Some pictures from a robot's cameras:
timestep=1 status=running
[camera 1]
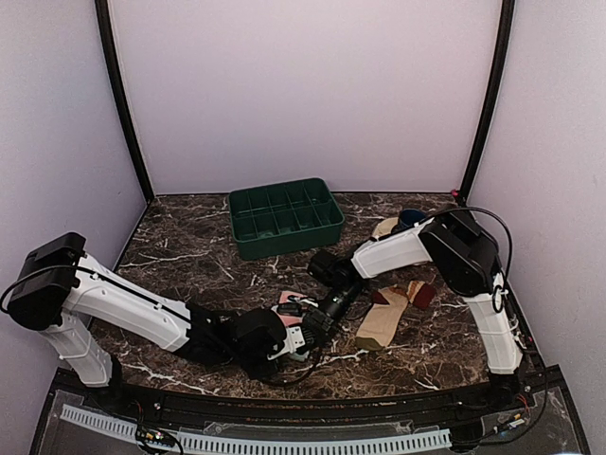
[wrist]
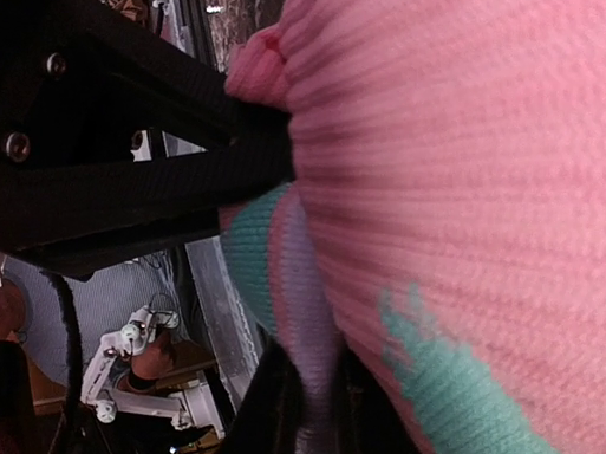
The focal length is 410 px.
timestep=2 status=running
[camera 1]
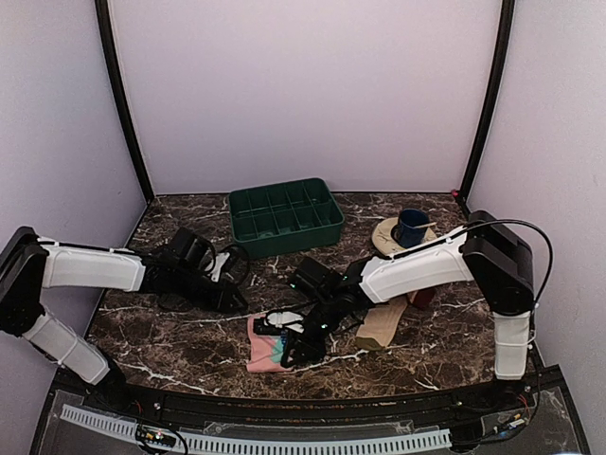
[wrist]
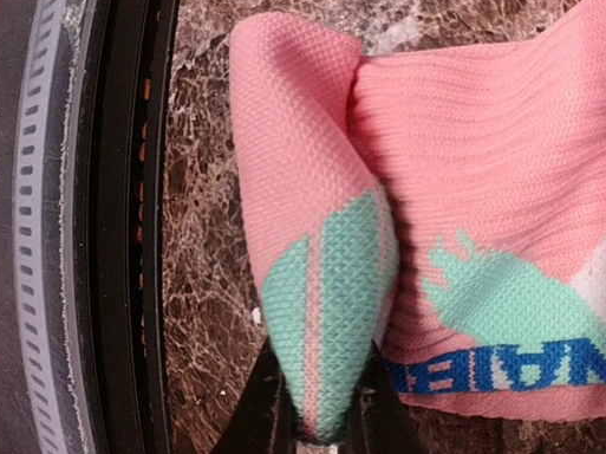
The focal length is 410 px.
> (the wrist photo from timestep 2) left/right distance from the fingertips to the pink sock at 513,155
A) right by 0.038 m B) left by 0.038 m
A)
